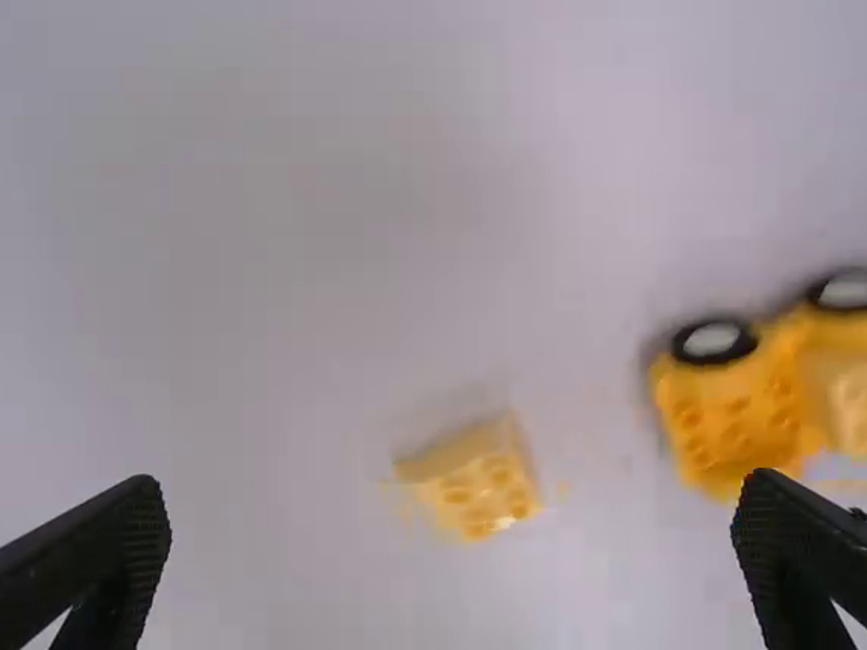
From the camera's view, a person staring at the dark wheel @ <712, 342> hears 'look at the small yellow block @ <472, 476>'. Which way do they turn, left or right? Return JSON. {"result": "left"}
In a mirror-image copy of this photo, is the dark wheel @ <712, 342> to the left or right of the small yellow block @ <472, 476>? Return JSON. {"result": "left"}
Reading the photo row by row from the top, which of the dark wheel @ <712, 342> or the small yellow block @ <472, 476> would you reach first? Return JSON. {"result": "the dark wheel"}
